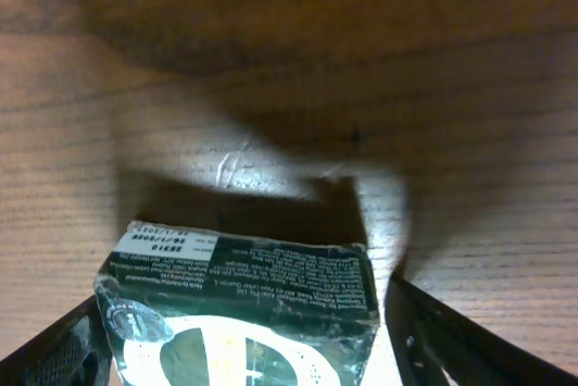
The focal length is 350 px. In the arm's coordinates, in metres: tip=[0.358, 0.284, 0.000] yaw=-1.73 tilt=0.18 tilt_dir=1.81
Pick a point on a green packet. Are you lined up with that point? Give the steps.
Green packet: at (235, 309)
Going straight down, the gripper lands at: (239, 318)
Gap right in the picture ≈ 0.001 m
Gap up in the picture ≈ 0.019 m
Picture right, in the arm's axes = (cos(yaw), sin(yaw)) = (cos(-1.73), sin(-1.73)) = (-0.159, -0.987)
Picture up, in the arm's axes = (-sin(yaw), cos(yaw)) = (0.987, -0.159)
Move = gap right × picture right + gap up × picture up = 0.001 × (-0.159, -0.987) + 0.019 × (0.987, -0.159) = (0.019, -0.004) m
Target = tip + move = (0.358, 0.284) + (0.019, -0.004) = (0.377, 0.280) m
Length of the move = √(0.019² + (-0.004)²) = 0.019 m
Lined up (within 0.02 m)? 0.019 < 0.02, so yes
